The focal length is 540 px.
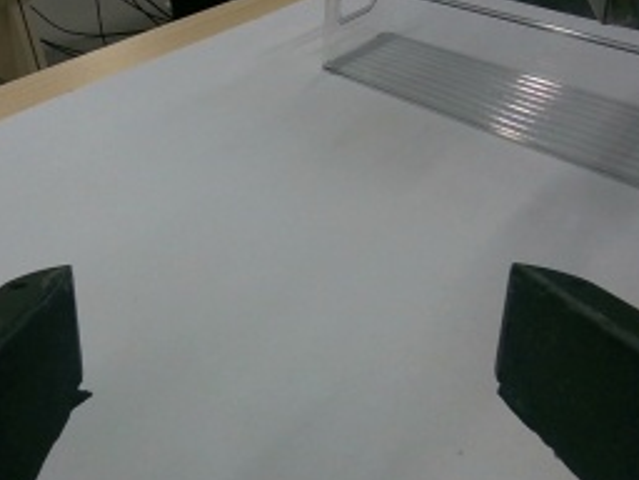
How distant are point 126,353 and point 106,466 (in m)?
0.051

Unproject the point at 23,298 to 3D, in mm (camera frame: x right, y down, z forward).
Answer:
(-45, 9, 77)

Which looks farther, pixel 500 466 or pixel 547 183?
pixel 547 183

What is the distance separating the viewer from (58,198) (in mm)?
301

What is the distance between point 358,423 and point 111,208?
18.1 cm

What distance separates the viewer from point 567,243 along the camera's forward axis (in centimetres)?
30.1

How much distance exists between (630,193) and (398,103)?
0.156 meters

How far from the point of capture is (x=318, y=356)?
0.772 ft

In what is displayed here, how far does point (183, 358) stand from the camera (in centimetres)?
22.7

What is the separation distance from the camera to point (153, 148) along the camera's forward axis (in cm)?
34.4

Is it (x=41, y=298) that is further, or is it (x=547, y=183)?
(x=547, y=183)

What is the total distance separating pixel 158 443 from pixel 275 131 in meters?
0.228

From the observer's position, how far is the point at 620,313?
0.276ft

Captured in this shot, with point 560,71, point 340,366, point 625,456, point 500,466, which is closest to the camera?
point 625,456

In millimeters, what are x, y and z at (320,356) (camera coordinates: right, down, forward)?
(0, 50, 235)

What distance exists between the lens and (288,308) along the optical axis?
254 mm

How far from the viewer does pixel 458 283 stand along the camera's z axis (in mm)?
274

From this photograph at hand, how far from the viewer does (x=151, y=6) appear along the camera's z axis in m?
1.812

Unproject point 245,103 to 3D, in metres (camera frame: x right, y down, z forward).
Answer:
(-0.054, -0.098, 0.391)

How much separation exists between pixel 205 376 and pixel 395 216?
0.142 metres

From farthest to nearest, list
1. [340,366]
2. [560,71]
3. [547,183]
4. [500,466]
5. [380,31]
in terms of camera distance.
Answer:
[380,31]
[560,71]
[547,183]
[340,366]
[500,466]

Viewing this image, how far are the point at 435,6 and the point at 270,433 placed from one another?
29.9 cm

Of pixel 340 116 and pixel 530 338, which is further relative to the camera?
pixel 340 116
